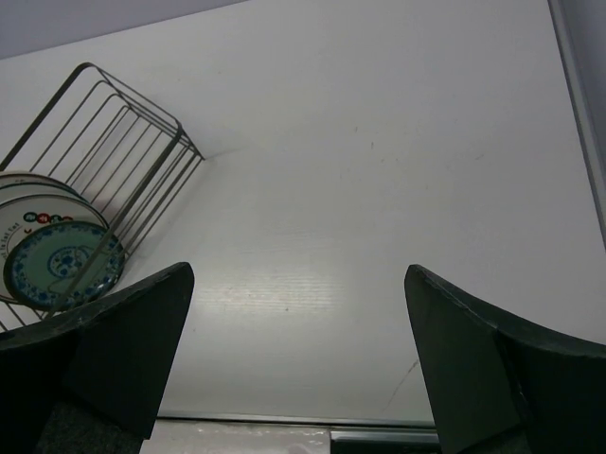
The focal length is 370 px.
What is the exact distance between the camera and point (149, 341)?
11.1cm

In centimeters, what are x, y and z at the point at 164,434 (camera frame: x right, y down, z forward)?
(-20.4, 29.2, 50.9)

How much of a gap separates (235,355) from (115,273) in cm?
24.0

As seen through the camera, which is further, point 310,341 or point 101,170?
point 101,170

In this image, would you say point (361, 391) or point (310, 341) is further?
point (310, 341)

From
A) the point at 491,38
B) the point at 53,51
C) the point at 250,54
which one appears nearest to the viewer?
the point at 491,38

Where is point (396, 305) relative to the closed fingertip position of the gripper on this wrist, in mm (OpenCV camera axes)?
(116, 87, 332)

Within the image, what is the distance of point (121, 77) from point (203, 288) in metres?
0.451

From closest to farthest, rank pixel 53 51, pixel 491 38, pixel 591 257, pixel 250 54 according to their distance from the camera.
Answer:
1. pixel 591 257
2. pixel 491 38
3. pixel 250 54
4. pixel 53 51

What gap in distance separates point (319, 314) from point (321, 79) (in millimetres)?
364

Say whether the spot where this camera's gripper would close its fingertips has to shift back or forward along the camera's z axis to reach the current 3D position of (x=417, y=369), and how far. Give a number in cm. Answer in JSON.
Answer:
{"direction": "forward", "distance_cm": 30.8}

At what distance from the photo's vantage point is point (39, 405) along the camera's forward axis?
0.067 m

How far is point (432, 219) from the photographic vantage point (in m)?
0.497

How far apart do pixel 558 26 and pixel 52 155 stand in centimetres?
86.7

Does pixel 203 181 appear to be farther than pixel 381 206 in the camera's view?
Yes

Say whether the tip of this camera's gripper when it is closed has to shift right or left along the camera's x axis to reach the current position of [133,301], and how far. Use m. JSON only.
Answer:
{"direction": "left", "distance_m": 0.043}

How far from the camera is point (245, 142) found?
0.597 metres

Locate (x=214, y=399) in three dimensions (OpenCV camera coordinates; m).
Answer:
(-0.134, 0.243, 0.511)

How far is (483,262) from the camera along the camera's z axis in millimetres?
468

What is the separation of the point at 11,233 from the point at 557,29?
0.808 m

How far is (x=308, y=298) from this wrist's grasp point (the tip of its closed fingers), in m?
0.373

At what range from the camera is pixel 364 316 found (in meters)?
0.488

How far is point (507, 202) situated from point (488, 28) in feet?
0.890

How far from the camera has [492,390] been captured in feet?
0.252

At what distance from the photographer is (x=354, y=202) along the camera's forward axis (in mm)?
529

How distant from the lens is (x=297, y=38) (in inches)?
24.54

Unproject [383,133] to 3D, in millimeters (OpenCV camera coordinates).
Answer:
(106, -133, 544)
